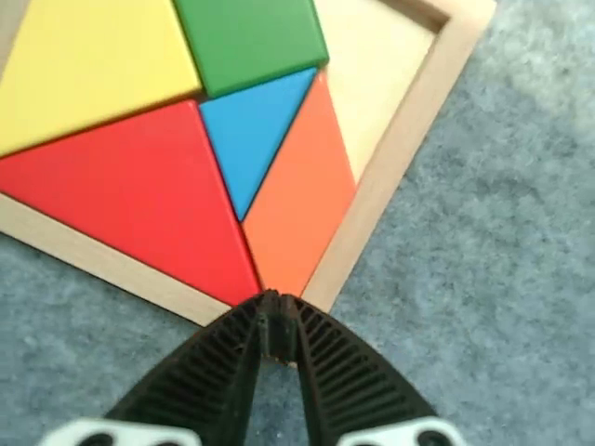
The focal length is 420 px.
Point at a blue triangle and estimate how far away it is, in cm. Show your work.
Pixel: (248, 121)
Endpoints: (200, 106), (279, 145)
Apparent span = √((279 - 200)² + (145 - 106)²) = 88 px
True span ≈ 2.4 cm
Depth = focal length × true span / apparent span = 420 × 2.4 / 88 = 11.5 cm
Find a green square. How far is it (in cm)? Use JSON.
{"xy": [246, 42], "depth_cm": 11.4}
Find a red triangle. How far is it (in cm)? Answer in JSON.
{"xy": [135, 183], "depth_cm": 12.1}
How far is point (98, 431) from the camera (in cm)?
6.9
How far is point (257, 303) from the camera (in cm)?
12.2
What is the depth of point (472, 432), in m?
0.146
